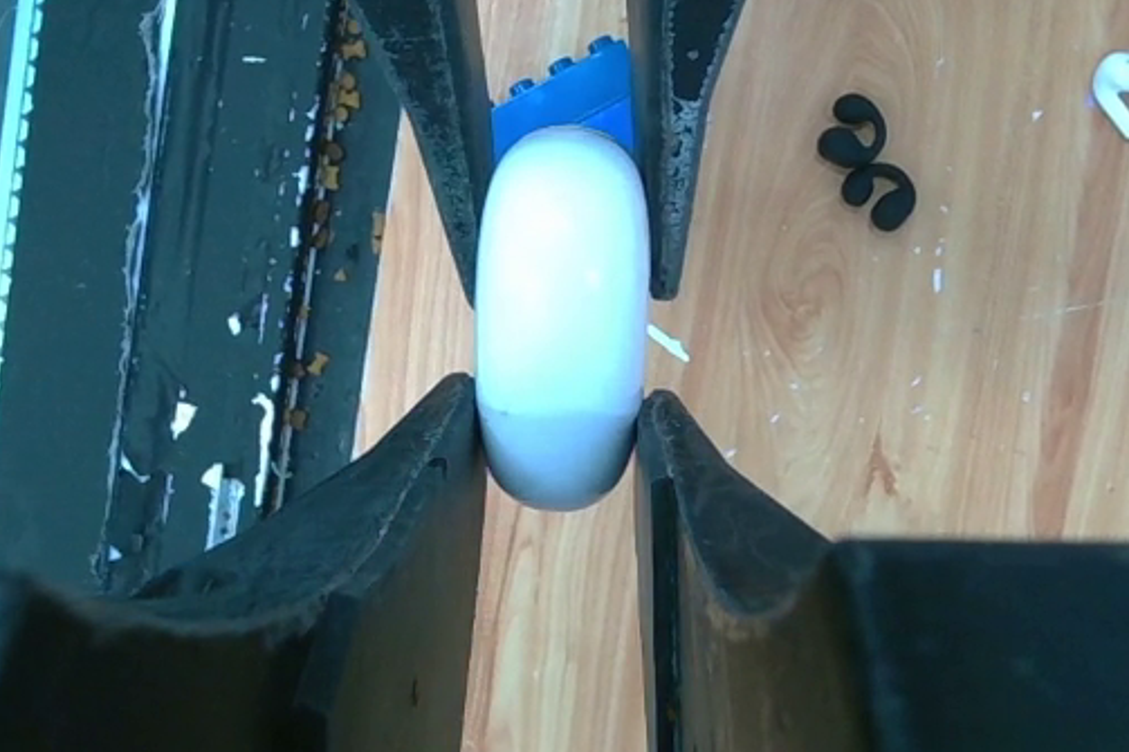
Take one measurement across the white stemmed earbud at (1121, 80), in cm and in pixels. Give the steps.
Physical span ≈ 2.5 cm
Endpoints: (1114, 124), (1126, 53)
Span in the image = sqrt((1126 - 1114)^2 + (124 - 53)^2) = 72 px
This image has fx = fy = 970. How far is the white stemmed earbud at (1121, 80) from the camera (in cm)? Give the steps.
Distance from the camera = focal length * physical span / span in the image = 970 * 2.5 / 72 = 33.7 cm
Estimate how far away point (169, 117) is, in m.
0.379
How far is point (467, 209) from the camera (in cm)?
14.0
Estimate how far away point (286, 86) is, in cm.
37.8
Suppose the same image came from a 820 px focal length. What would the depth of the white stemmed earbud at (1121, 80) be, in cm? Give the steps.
Distance from the camera = focal length * physical span / span in the image = 820 * 2.5 / 72 = 28.5 cm
